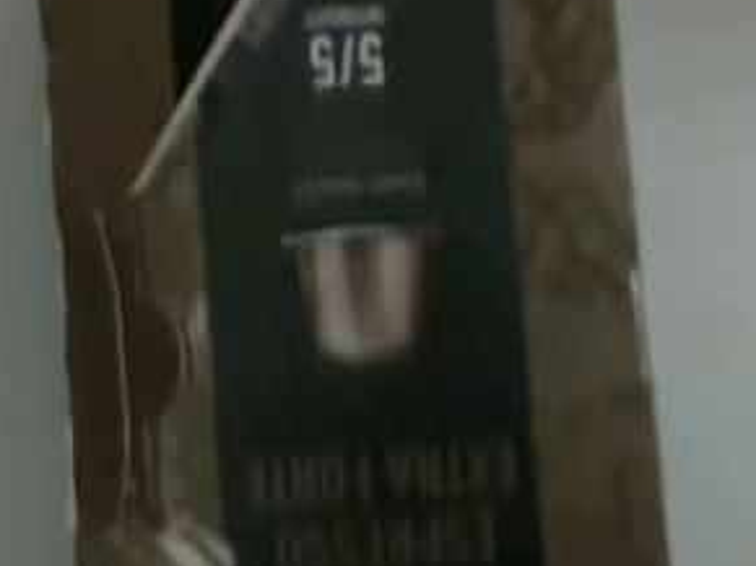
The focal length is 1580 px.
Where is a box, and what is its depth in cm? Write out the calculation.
Pixel: (372, 554)
Endpoints: (73, 387), (643, 351)
Apparent size = sqrt((643 - 73)^2 + (387 - 351)^2) = 571 px
Actual size: about 6.5 cm
Depth = focal length * actual size / apparent size = 1580 * 6.5 / 571 = 18.0 cm
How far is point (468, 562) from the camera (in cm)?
17.7
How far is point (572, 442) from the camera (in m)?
0.179
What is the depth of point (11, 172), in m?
0.228
